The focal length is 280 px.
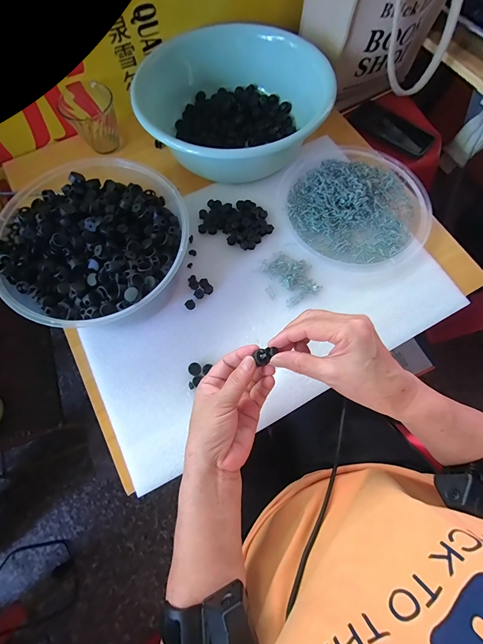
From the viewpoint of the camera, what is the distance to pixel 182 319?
1.405 ft

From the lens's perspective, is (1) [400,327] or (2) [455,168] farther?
(2) [455,168]

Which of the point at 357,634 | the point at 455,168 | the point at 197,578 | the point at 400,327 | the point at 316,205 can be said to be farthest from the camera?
the point at 455,168

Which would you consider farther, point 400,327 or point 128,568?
point 128,568

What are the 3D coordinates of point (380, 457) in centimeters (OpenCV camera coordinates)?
(19.8, 19.2, 40.3)

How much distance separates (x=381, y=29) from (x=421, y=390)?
0.614 meters

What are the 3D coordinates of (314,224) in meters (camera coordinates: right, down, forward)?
(0.119, -0.160, 0.464)

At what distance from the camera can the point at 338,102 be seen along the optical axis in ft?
1.954

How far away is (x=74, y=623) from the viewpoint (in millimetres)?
815

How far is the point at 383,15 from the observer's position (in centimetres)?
47.3

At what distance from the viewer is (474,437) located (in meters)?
0.271

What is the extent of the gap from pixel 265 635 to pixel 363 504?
14.6 cm

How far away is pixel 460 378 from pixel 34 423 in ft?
3.840

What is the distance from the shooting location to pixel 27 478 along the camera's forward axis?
933mm

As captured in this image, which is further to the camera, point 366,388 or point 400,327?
point 400,327

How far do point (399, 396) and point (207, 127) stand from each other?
1.810 feet

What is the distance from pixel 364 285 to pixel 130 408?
0.386 meters

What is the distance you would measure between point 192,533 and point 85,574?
0.905 meters

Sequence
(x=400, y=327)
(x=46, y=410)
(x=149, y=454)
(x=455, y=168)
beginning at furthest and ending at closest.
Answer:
1. (x=455, y=168)
2. (x=46, y=410)
3. (x=400, y=327)
4. (x=149, y=454)

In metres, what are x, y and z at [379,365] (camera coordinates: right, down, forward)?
(0.124, 0.039, 0.256)

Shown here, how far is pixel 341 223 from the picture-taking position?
46.5cm

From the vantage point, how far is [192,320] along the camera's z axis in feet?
1.405

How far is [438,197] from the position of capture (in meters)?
0.819
